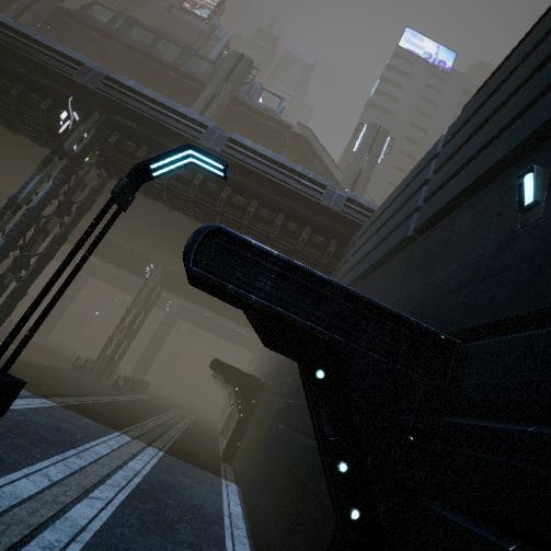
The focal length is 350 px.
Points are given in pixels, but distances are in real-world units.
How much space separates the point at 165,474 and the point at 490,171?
13.3 metres

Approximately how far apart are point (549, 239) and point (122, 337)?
33.8m

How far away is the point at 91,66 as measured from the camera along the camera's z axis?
16404 mm

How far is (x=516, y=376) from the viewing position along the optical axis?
328cm

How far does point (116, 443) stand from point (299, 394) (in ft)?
25.1

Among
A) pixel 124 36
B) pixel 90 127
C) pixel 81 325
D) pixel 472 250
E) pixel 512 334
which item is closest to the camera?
pixel 512 334

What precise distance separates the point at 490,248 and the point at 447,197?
2.37 metres

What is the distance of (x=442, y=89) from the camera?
56.7 meters

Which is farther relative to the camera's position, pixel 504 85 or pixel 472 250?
pixel 504 85

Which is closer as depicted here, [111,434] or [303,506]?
[303,506]

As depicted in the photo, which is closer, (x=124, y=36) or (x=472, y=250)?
(x=472, y=250)

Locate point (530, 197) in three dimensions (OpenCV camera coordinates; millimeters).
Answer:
(3466, -1048, 4643)

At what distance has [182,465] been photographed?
14.8m

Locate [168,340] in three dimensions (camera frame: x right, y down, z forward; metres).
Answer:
(-21.09, 12.91, 69.97)

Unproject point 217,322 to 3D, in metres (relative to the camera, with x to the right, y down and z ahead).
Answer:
(-7.91, 6.58, 48.61)

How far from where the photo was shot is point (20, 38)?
16.0m

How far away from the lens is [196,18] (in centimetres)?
5290

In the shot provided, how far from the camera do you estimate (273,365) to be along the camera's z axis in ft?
80.3

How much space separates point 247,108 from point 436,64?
4315cm

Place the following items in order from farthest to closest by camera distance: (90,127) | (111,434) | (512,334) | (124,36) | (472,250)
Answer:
(124,36)
(90,127)
(111,434)
(472,250)
(512,334)

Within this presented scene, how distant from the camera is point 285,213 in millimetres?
15993

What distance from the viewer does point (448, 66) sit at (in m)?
58.5

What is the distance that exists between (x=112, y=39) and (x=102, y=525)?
1536 inches
